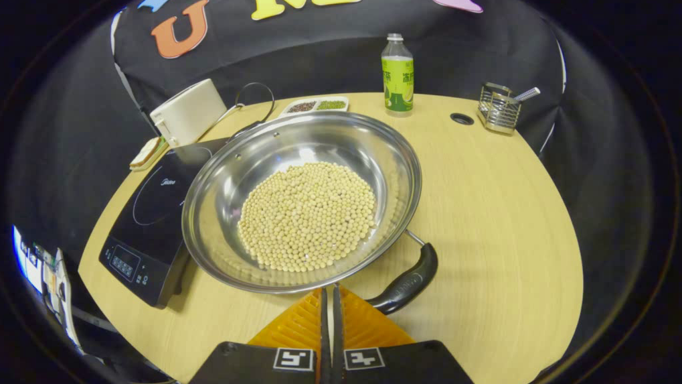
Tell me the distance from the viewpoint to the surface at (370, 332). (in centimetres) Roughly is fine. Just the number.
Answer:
8
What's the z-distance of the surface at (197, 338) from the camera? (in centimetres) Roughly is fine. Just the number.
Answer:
16
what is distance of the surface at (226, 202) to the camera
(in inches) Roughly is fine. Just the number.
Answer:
10
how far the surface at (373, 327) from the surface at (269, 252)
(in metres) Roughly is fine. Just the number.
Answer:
0.17
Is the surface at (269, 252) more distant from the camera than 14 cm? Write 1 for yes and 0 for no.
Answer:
1
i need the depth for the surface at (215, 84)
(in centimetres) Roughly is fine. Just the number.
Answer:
63
